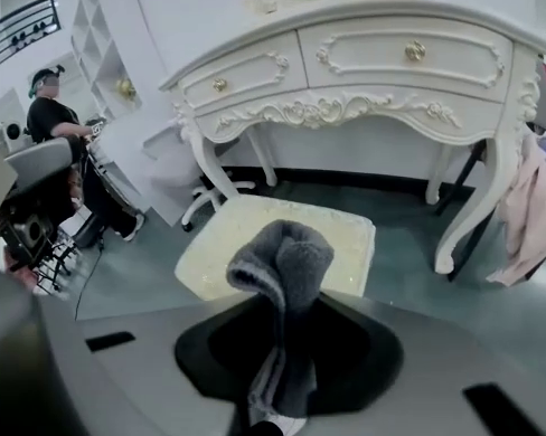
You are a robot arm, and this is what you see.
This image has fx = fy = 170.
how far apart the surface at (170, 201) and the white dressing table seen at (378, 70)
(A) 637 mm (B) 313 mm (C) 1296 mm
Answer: C
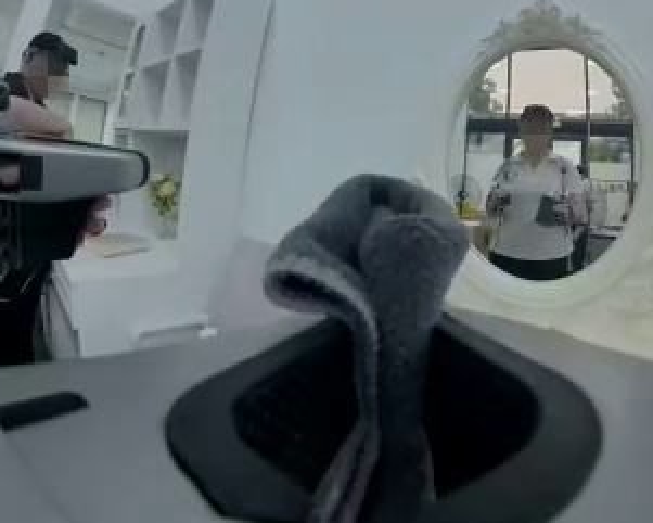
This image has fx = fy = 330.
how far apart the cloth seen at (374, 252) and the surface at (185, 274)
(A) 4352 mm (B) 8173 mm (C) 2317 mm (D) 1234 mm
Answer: D
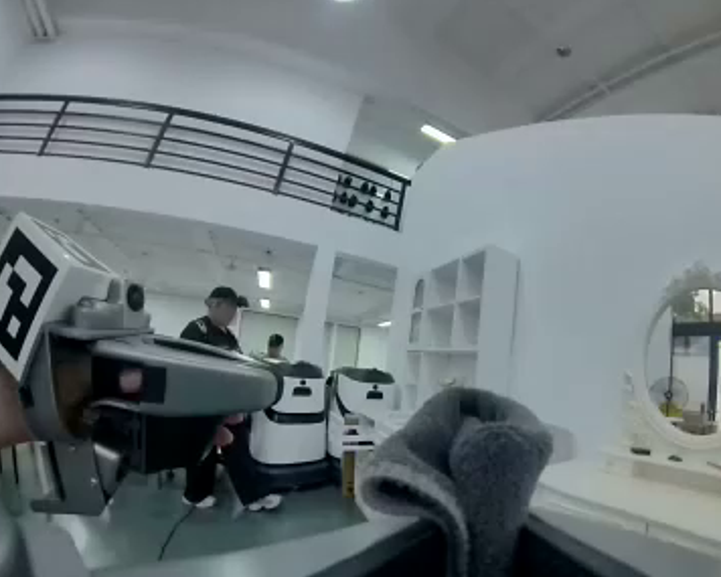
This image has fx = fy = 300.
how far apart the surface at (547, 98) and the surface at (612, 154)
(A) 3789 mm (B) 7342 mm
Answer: A
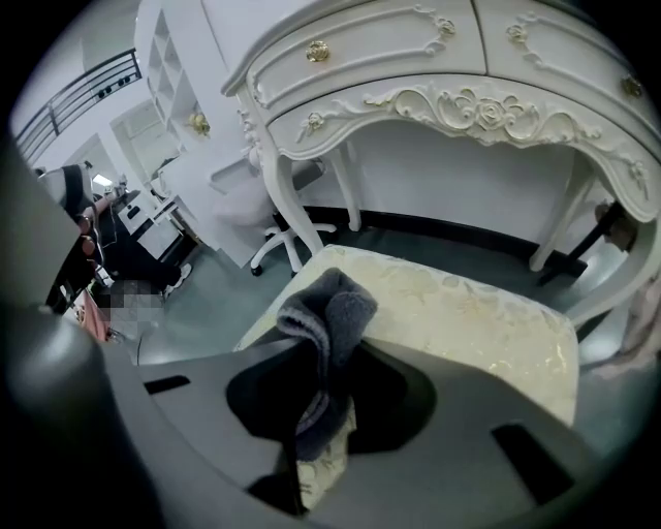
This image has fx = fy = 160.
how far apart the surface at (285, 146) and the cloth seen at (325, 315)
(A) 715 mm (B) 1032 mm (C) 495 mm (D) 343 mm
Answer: D
